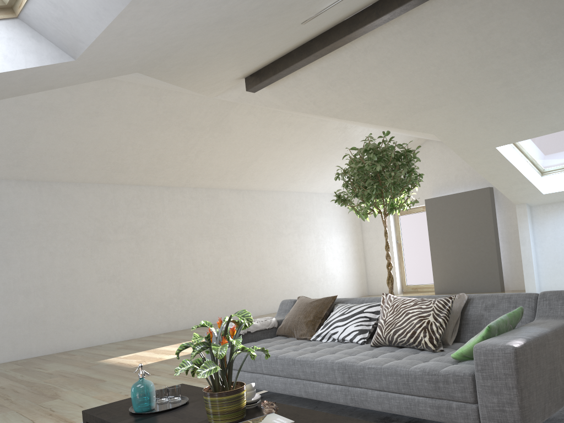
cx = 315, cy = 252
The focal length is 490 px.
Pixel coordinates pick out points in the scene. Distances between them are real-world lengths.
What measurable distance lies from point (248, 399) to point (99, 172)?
7.05 metres

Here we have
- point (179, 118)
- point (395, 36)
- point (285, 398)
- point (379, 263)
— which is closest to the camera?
point (285, 398)

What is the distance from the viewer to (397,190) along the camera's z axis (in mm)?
3902

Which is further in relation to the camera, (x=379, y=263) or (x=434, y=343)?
(x=379, y=263)

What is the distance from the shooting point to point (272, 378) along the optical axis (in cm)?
332

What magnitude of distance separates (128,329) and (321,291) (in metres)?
4.89

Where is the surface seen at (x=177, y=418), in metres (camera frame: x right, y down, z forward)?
(-0.65, 0.78, 2.30)

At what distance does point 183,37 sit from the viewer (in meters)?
3.67

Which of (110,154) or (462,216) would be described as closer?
(110,154)

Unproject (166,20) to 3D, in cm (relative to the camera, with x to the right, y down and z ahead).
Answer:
(-96, -149, 315)

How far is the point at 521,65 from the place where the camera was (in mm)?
5747

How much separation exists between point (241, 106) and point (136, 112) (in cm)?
165

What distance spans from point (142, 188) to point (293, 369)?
22.8 ft

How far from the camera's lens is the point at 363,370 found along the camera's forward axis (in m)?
2.72

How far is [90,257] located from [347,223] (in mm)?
6649

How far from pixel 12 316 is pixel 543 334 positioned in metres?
7.66

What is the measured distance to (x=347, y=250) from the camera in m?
12.9

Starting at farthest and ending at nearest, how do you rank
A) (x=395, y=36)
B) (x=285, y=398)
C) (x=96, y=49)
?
1. (x=395, y=36)
2. (x=285, y=398)
3. (x=96, y=49)

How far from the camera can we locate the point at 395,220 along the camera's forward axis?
41.9 ft

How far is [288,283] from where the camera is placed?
447 inches

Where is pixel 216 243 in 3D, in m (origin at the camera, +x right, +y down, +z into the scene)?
(-2.05, -0.17, 10.06)

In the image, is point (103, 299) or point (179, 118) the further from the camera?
point (103, 299)

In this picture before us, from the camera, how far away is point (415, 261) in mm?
12447
